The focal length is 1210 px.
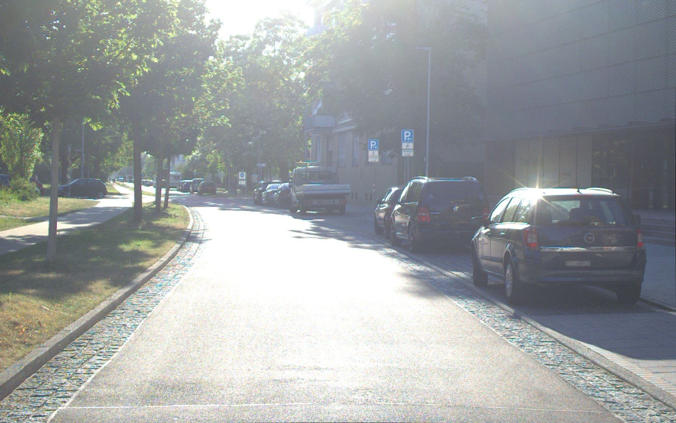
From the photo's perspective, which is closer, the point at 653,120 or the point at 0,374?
the point at 0,374

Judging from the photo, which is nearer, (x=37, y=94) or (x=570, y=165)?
(x=37, y=94)

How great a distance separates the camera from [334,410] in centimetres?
830

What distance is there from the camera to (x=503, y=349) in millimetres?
11865

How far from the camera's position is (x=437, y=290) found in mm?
17650

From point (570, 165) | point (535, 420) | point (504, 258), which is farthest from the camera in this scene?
point (570, 165)

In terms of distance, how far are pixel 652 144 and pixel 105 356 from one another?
103 ft

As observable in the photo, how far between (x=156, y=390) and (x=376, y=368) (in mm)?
2038

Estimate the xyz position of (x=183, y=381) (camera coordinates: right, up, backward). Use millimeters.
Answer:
(-1192, -1355, -9446)

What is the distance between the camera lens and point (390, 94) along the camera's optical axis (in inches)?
2150

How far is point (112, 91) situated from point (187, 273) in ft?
10.5

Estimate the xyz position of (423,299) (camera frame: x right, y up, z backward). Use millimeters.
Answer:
(1185, -1237, -16323)

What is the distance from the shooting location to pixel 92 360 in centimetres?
1063

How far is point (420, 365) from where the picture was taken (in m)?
10.4

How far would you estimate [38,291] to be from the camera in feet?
48.5

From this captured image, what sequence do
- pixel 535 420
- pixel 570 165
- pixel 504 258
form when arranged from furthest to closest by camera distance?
1. pixel 570 165
2. pixel 504 258
3. pixel 535 420

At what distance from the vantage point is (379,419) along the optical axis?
798 cm

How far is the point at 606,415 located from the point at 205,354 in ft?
13.3

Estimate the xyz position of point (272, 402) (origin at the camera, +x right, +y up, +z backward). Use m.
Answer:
(-0.45, -1.37, -8.50)

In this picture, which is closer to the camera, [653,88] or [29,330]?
[29,330]

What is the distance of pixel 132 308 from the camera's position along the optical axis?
48.1 ft

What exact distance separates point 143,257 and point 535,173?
1208 inches

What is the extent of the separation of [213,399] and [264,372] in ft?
4.26
